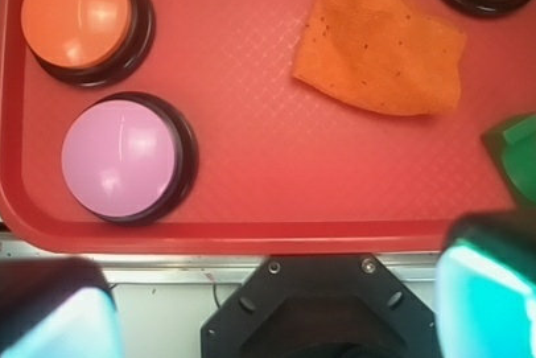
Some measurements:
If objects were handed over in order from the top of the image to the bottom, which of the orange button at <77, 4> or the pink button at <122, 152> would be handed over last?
The pink button.
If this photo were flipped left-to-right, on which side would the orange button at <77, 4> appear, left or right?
Right.
